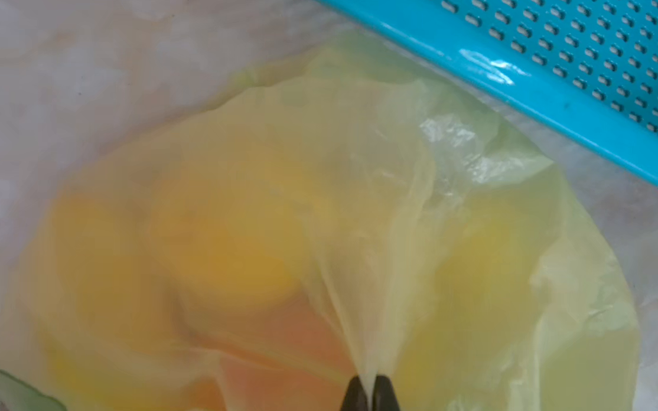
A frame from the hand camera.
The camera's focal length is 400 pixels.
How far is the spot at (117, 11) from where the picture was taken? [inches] 7.2 inches
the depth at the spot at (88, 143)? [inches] 7.5 inches
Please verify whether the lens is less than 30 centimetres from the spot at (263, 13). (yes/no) yes
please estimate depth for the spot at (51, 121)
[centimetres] 18.7 centimetres
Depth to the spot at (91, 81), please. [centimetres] 18.6 centimetres
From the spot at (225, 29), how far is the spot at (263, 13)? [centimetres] 1.9 centimetres
